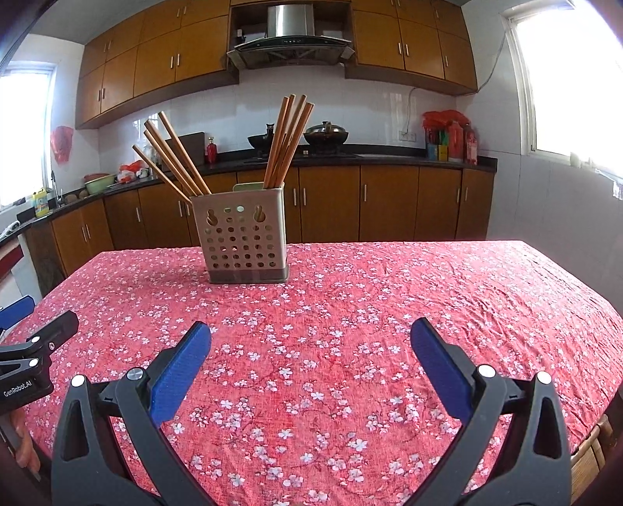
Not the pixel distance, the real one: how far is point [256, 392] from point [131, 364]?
Approx. 156 millimetres.
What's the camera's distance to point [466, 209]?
Approx. 1550 millimetres.
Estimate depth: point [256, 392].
Approx. 188 millimetres.
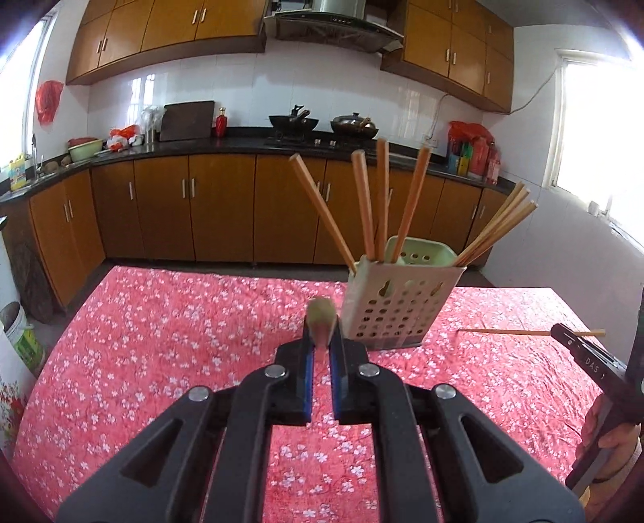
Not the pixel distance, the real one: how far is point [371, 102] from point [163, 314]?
Approx. 1948 millimetres.
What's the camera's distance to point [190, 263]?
Approx. 1495 millimetres.
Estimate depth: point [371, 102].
Approx. 1600 millimetres.
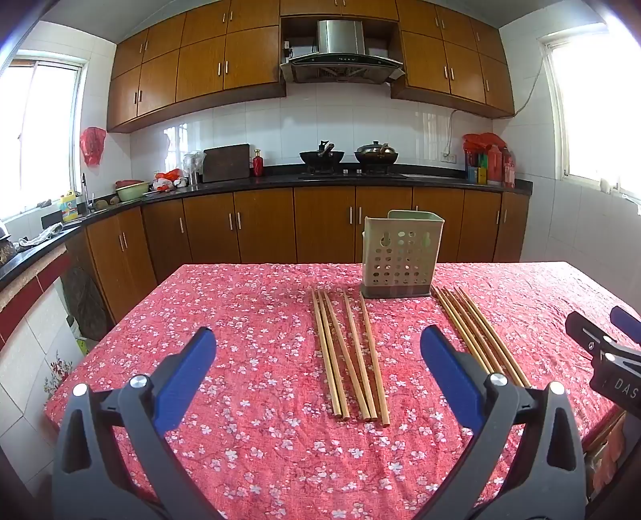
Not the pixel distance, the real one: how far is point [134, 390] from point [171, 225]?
Approx. 1772 millimetres.
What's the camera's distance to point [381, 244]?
Approx. 387 millimetres.
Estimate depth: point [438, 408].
Approx. 205 millimetres.
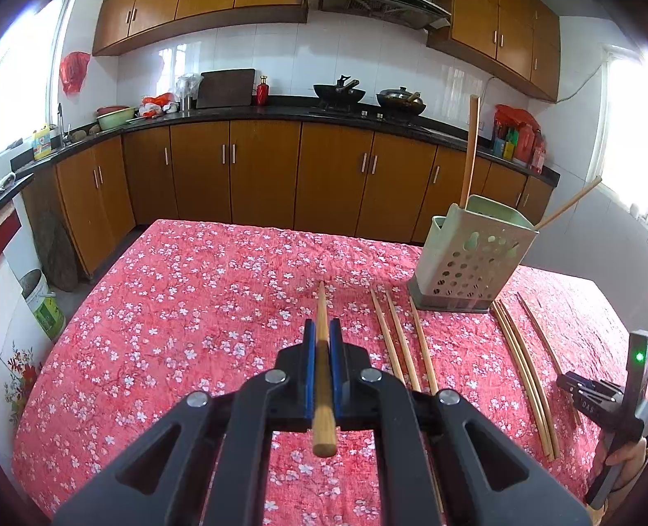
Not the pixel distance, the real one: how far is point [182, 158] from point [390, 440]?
Approx. 1557 millimetres.
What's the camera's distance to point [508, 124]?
Approx. 1420 millimetres.
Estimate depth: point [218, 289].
Approx. 291 millimetres.
